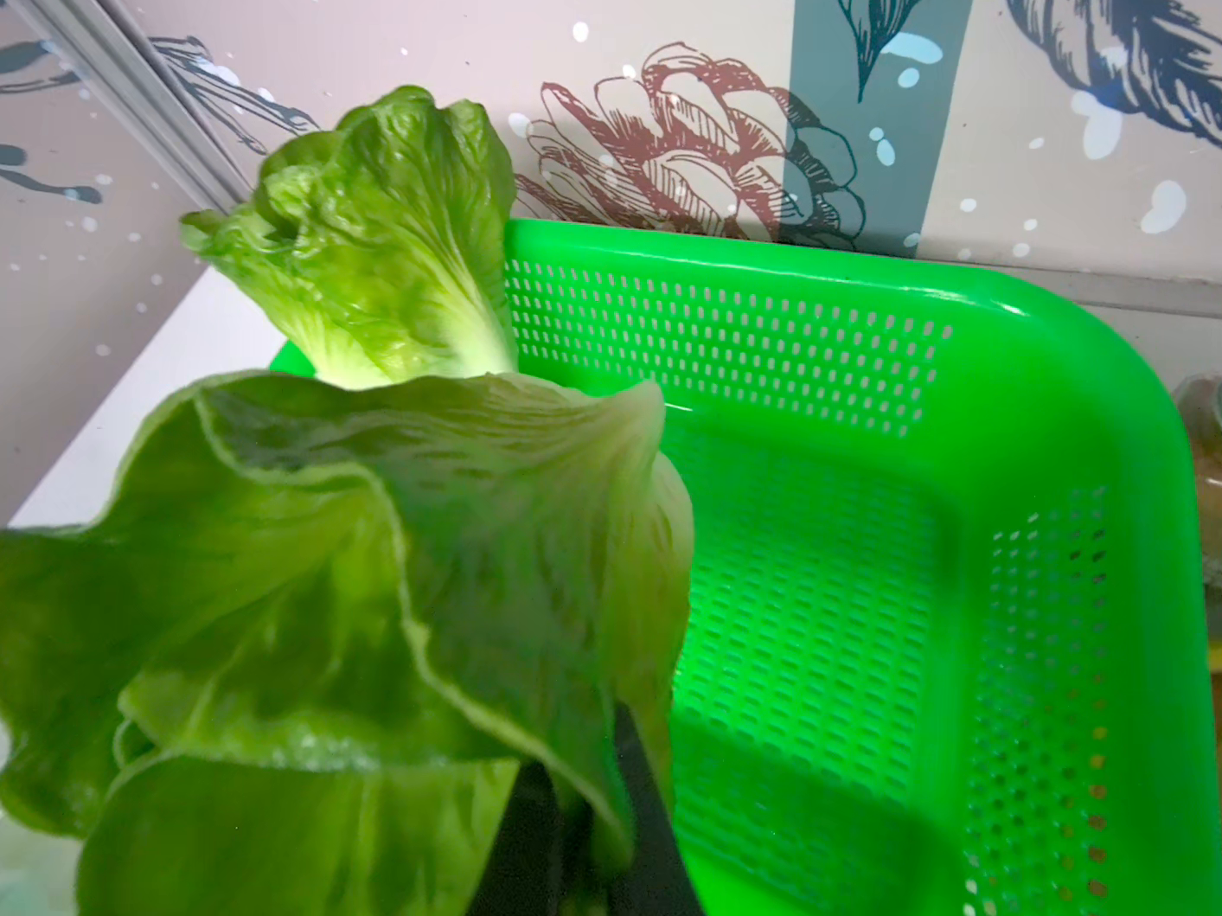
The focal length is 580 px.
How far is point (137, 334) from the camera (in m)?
0.57
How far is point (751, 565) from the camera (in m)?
0.29
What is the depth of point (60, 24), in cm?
46.4
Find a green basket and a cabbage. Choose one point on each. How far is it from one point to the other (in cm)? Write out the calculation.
Green basket: pixel (946, 716), depth ~ 24.0 cm
Cabbage: pixel (363, 244), depth ~ 23.8 cm
Offset across the image ~ 30.0 cm
Depth offset = 24.0 - 23.8 = 0.2 cm
Straight-line distance = sqrt(offset across the image**2 + depth offset**2) = sqrt(30.0**2 + 0.2**2) = 30.0 cm
